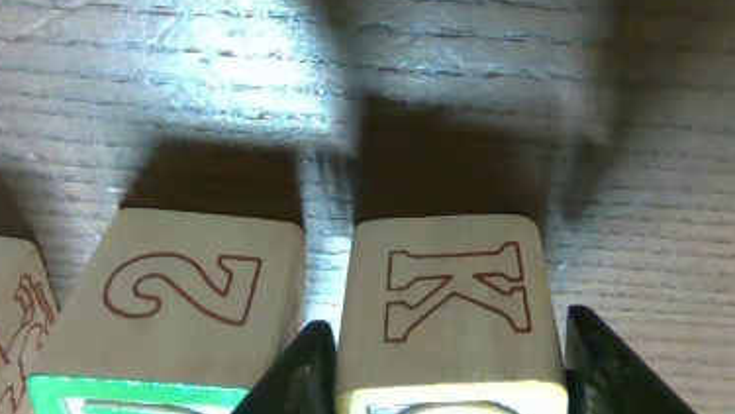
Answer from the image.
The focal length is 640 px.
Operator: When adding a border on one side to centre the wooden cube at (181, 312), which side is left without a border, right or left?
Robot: right
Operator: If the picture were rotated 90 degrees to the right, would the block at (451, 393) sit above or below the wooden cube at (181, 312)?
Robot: below
